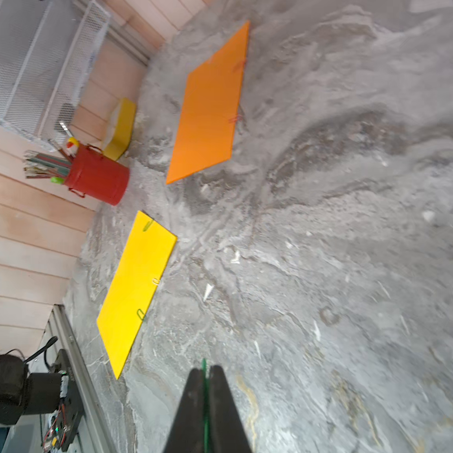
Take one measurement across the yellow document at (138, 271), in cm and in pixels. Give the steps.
Actual size ≈ 21.3 cm
Opposite edges: (106, 350), (158, 223)
Apparent size = √((158 − 106)² + (350 − 223)²) = 137 px
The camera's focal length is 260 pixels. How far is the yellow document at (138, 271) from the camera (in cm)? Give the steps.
Distance = focal length × actual size / apparent size = 260 × 21.3 / 137 = 40.4 cm
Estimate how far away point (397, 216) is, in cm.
17.5
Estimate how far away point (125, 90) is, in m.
0.771
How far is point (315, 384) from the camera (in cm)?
18.3
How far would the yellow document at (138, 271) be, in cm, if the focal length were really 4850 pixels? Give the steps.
Distance = focal length × actual size / apparent size = 4850 × 21.3 / 137 = 754.1 cm
